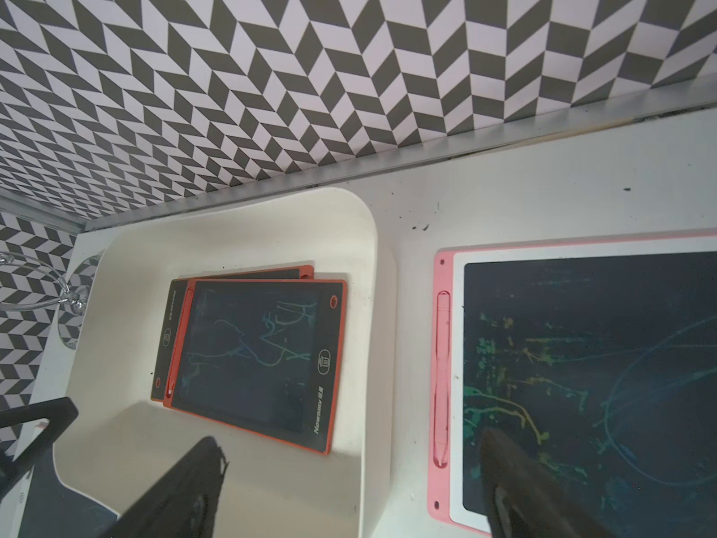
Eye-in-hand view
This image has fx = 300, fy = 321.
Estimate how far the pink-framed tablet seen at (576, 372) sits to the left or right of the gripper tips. right by 16.8 centimeters
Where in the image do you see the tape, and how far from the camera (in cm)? not visible
